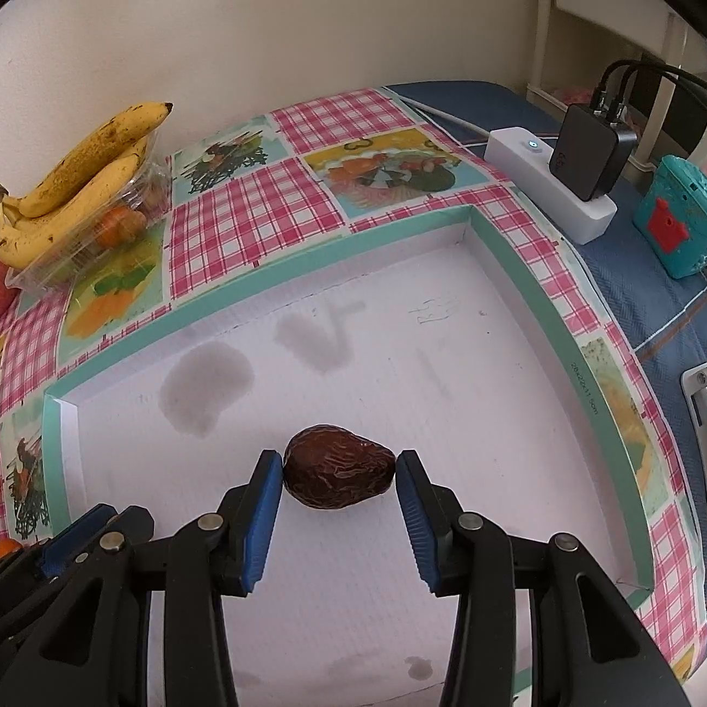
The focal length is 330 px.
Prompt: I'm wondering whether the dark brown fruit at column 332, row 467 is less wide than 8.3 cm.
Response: yes

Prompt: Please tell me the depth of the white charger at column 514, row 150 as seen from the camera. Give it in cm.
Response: about 18.9 cm

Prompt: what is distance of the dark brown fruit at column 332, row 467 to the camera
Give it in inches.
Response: about 4.6 in

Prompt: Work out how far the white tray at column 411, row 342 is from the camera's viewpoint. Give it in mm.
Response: about 167 mm

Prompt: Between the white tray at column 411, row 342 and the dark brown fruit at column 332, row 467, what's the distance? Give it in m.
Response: about 0.081 m

